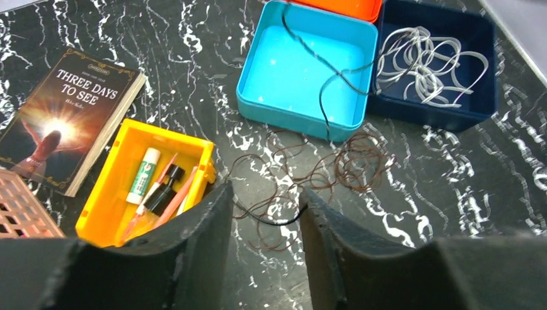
Question: In the left-right direction, how far is the book near [64, 116] from the fingers?
(a) 31 cm left
(b) 31 cm right
Answer: a

Question: Could you estimate how far the turquoise box near [297, 119] is from the fingertips of the gripper?
(a) 84 cm
(b) 15 cm
(c) 47 cm
(d) 26 cm
Answer: d

Question: Side offset from my fingertips to the dark blue box near [438, 116]?
(a) 26 cm right
(b) 26 cm left
Answer: a

